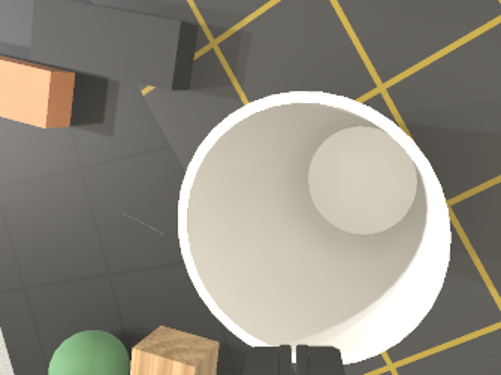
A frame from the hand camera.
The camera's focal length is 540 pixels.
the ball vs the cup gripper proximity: cup
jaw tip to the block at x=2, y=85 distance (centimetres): 23.3
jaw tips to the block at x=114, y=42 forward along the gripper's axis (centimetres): 17.1
